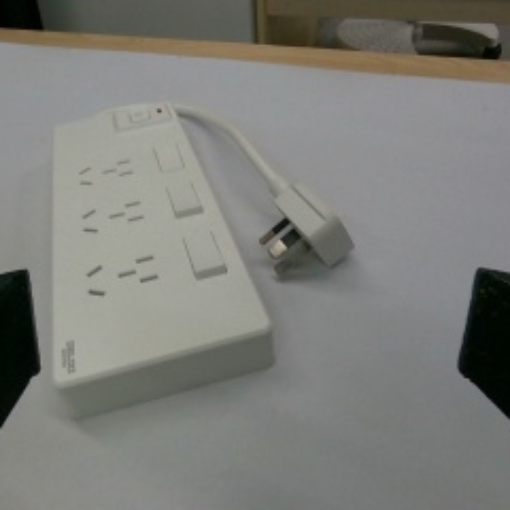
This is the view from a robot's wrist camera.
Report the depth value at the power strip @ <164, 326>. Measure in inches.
7.2 in

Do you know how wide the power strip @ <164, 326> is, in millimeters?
83 mm

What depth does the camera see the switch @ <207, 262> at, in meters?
0.203 m

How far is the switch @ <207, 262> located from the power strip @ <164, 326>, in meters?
0.036 m

